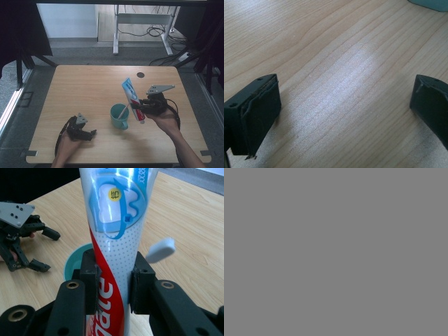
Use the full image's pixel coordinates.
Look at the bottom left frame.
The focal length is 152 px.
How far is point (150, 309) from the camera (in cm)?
7.8
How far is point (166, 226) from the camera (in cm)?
35.4
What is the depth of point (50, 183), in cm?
113.5
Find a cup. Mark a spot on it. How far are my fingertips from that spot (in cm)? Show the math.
Where the fingertips would meet: at (108, 263), depth ~ 11.2 cm
Cup: at (73, 264), depth ~ 22.3 cm
Forward = object depth - fingertip depth = 22.3 - 11.2 = 11.1 cm
Right of the fingertips ~ -4.2 cm
Down from the fingertips ~ 0.9 cm
Distance = sqrt(forward**2 + right**2 + down**2) = sqrt(11.1**2 + (-4.2)**2 + 0.9**2) = 11.9 cm
